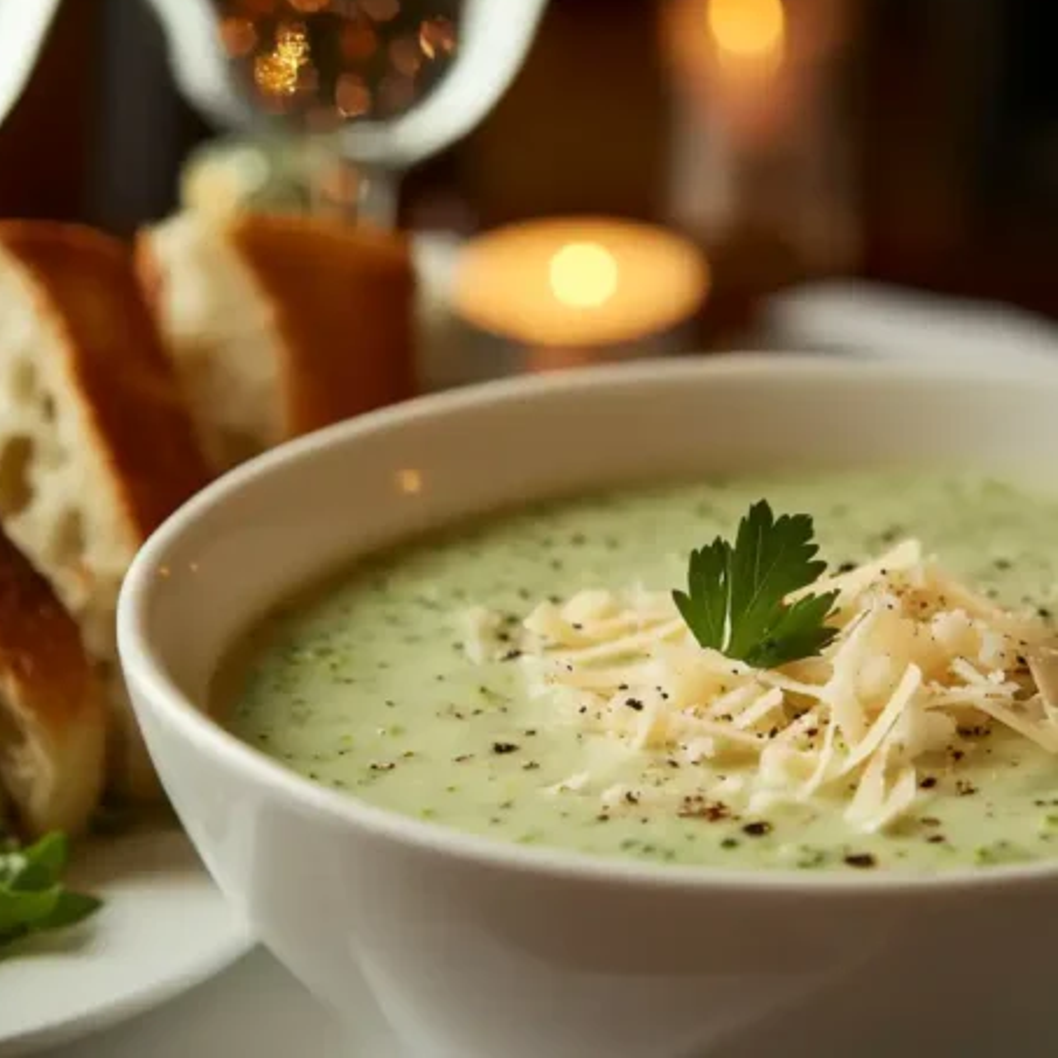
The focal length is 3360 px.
- From the spot at [827, 185], how far is the candle glass holder at pixel [755, 113] (millimetres)? Number only.
= 40
- From the spot at [521, 531], how far is the crusty baguette slice at pixel [57, 419] (millimetres)? Number only.
= 78
- From the spot at [718, 592], how far is the green herb garnish at pixel [760, 592] (millimetres)? Number only.
= 6
- What depth does the camera see the crusty baguette slice at pixel [57, 419] at (millimetres)? Number only.
= 547
- What's the camera depth reading for the candle glass holder at pixel [755, 113] (millimetres)? Number only.
= 1272
- The green herb garnish at pixel [760, 592] — depth (millimetres)? Number only.
= 460
- Please verify whether the lens is less than 1000 millimeters from the spot at [265, 496].
= yes
